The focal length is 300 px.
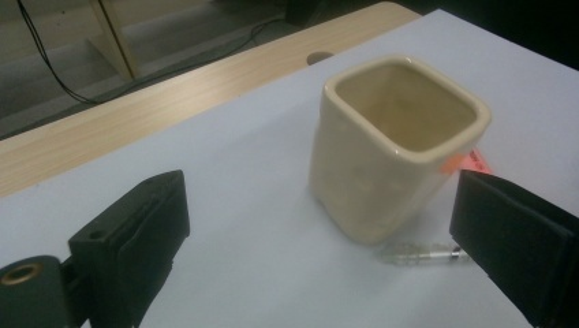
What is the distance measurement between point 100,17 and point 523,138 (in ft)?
4.691

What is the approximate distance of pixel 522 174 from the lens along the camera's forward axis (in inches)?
11.18

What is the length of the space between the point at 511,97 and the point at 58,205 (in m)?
0.486

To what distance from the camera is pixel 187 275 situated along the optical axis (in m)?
0.209

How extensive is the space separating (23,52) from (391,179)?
1.430 metres

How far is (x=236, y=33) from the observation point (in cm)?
171.8

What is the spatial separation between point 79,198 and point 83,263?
0.743 feet

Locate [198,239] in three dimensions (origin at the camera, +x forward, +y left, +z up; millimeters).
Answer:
(226, 70, -58)

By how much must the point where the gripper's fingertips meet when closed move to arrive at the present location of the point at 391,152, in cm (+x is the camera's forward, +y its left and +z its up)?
(3.4, -4.1, 1.3)

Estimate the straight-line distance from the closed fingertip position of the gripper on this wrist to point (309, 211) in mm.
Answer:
137

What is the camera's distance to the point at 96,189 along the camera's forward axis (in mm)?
248

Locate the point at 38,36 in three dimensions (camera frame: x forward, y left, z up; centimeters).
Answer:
(107.3, 91.5, 46.7)

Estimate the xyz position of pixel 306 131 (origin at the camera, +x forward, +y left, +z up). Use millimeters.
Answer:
(304, -17, 33)

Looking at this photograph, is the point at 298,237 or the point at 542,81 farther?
the point at 542,81

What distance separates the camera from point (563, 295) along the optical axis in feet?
0.200

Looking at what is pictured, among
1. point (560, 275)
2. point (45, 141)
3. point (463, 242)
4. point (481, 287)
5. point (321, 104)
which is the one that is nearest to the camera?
point (560, 275)

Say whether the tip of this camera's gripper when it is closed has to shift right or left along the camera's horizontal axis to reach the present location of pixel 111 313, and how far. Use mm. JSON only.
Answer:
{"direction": "left", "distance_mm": 47}

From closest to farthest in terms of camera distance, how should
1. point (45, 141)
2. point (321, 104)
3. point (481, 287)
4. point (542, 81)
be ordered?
point (321, 104), point (481, 287), point (45, 141), point (542, 81)

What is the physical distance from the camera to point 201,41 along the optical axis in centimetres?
164.8

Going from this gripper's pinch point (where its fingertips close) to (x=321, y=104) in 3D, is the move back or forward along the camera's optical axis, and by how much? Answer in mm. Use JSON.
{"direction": "forward", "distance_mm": 68}

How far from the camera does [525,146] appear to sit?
1.006 feet

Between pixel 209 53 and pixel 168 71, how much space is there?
244mm

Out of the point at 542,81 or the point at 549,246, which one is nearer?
the point at 549,246

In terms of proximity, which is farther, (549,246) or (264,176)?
(264,176)

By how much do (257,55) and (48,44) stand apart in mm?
1139

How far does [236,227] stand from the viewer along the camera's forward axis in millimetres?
234

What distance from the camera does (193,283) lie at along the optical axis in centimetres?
20.6
